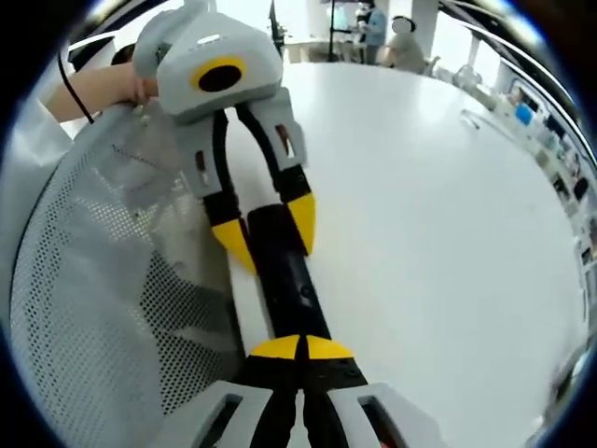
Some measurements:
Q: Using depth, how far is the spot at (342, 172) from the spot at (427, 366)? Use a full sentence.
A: The distance separating the spot at (342, 172) and the spot at (427, 366) is roughly 21.9 cm.
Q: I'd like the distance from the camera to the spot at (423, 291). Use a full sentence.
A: The spot at (423, 291) lies at roughly 14.9 cm from the camera.
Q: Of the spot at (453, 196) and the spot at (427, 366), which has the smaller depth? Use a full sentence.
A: Looking at the spot at (453, 196) and the spot at (427, 366), the camera sits closer to the spot at (427, 366).
